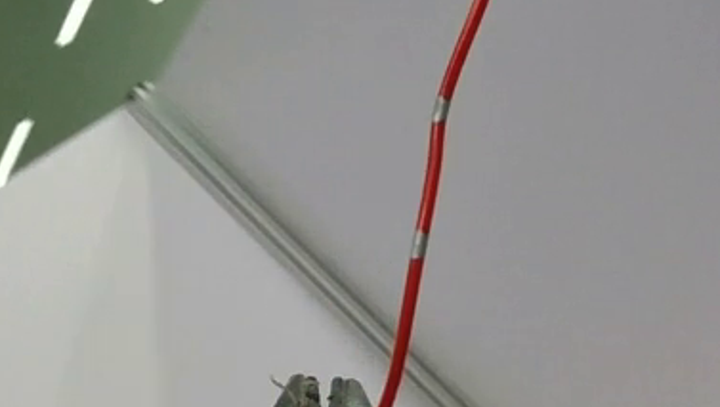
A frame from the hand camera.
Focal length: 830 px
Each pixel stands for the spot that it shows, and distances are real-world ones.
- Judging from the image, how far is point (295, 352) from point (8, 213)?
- 13.9 in
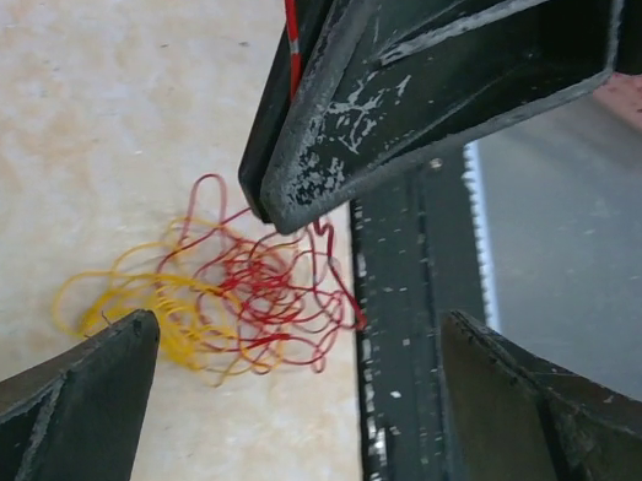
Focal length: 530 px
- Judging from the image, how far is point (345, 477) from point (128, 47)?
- 13.2 in
